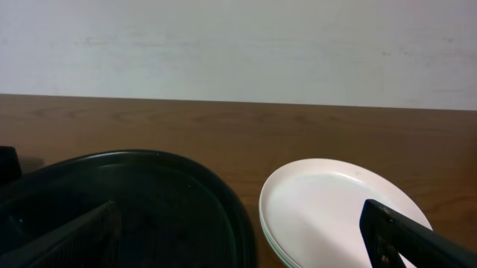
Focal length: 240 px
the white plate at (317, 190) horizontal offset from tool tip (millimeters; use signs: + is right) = 110
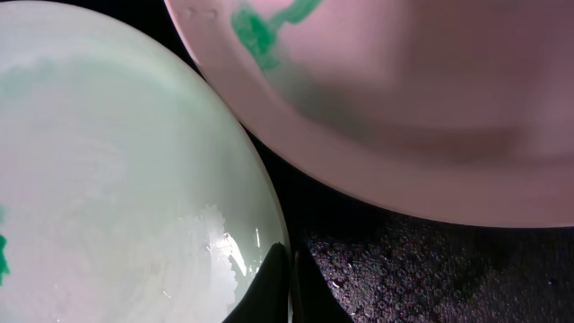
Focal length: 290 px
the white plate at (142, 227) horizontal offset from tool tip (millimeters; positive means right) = -63
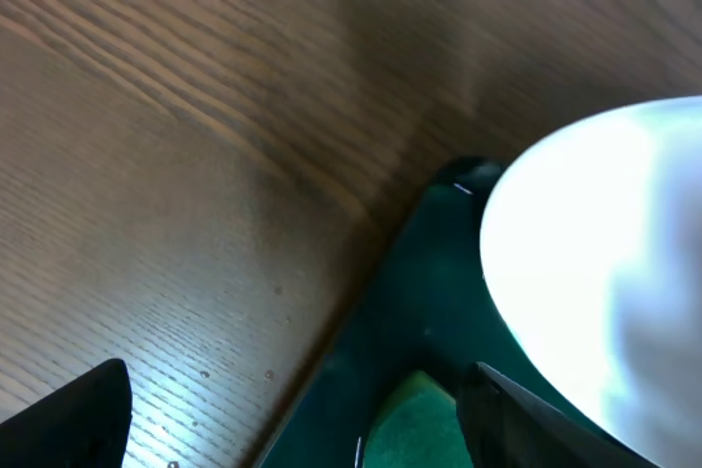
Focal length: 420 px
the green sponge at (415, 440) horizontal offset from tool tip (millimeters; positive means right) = 63
